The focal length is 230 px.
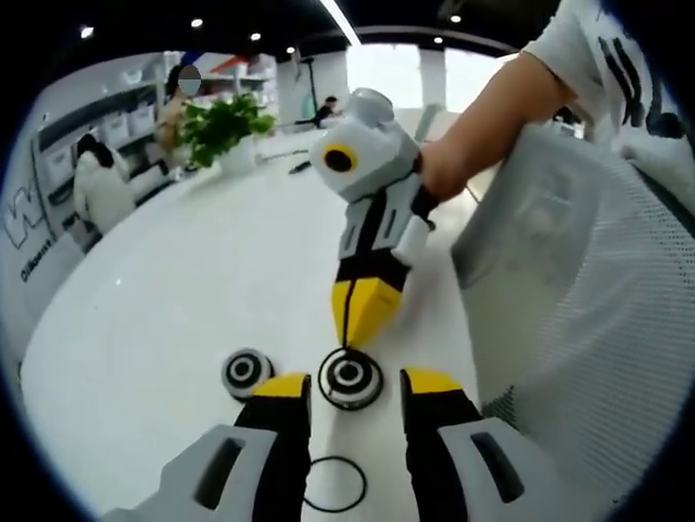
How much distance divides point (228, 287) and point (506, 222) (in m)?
0.326

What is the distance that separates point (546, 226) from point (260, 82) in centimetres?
439.5

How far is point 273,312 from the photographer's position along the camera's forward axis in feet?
0.699

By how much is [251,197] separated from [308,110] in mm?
1693

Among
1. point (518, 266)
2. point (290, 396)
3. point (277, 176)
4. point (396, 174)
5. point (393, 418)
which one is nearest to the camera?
point (290, 396)

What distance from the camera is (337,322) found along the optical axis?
159 mm

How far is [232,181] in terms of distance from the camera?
62.9 centimetres

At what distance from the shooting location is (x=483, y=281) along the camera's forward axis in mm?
234

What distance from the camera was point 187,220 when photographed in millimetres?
432

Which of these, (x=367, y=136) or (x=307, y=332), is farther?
(x=307, y=332)

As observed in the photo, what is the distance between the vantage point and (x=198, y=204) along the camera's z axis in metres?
0.503

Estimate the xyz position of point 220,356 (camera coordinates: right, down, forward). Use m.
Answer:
(-0.120, 0.081, 0.174)

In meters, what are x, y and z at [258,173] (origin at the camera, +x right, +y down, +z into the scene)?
(-0.297, -0.294, 0.643)

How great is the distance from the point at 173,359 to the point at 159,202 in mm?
828

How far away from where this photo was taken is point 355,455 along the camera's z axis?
113 millimetres

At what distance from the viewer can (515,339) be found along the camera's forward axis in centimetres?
17.7

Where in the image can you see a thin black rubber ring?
[333, 483]

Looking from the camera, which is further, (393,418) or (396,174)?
(396,174)
